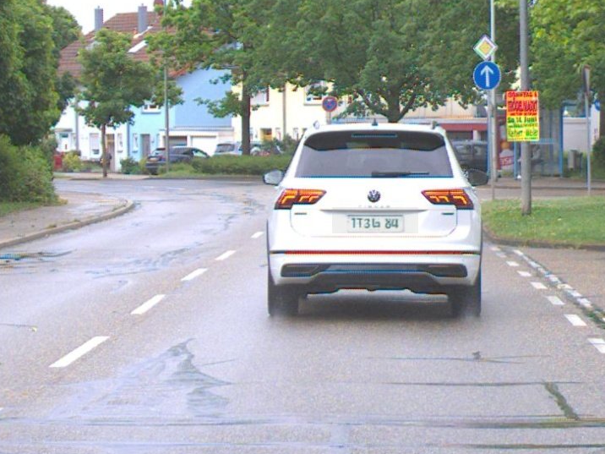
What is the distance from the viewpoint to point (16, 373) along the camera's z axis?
18.9 meters

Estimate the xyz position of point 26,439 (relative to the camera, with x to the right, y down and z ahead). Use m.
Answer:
(-1.39, 1.06, 14.56)

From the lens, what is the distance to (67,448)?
14.1 metres

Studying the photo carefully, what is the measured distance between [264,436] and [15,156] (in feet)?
178

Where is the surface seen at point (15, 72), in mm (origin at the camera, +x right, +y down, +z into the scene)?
(-5176, -2779, 52261)

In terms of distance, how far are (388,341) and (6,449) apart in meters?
7.41

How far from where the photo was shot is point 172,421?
15439mm

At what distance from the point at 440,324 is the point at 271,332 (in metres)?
1.69

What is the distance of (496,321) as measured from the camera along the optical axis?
926 inches

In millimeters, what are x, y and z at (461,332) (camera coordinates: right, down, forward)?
(1238, 813, 22494)

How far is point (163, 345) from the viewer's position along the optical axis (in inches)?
832

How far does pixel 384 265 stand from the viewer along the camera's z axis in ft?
76.5

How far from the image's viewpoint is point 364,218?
23.2m

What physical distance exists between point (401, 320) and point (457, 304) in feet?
6.40

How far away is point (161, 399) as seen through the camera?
55.3ft

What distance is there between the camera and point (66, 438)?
579 inches
